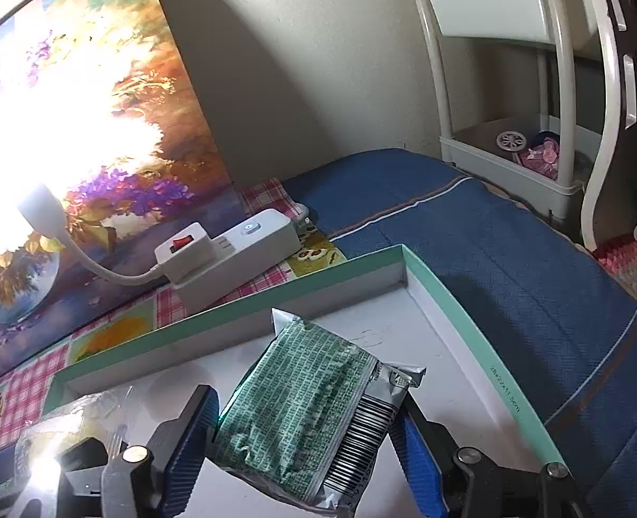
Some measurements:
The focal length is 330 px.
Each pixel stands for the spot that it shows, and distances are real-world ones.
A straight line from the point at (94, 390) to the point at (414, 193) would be 35.2 cm long.
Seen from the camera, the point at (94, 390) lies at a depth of 19.7 cm.
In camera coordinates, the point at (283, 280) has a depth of 26.4 cm.
